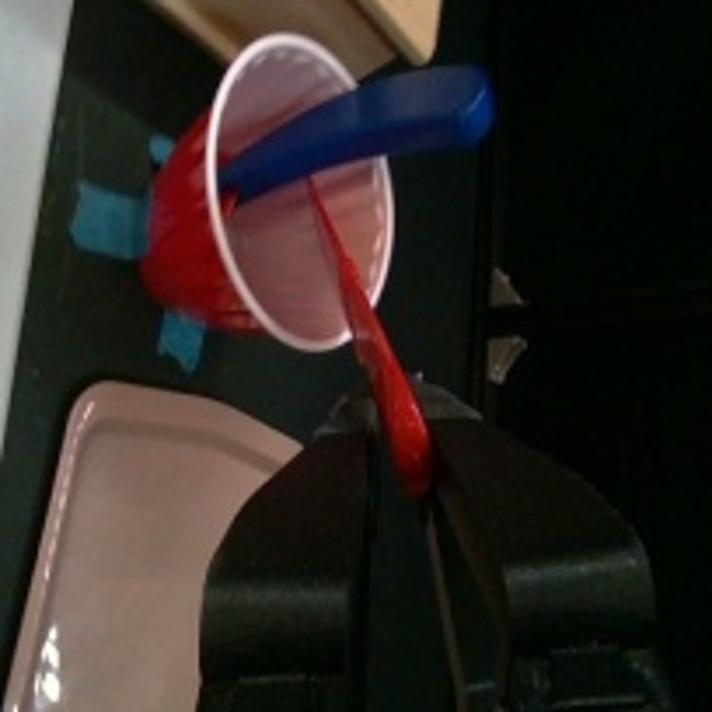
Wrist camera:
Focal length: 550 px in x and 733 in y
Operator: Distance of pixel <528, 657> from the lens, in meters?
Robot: Close to 0.071 m.
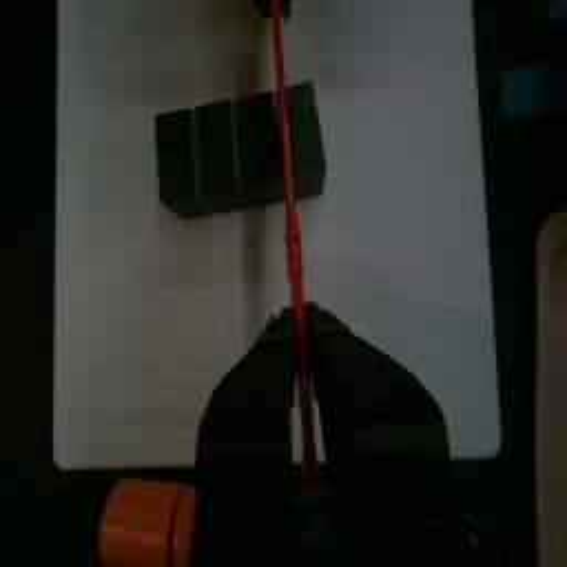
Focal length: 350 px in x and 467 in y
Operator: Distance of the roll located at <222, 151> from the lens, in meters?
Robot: Close to 0.174 m.
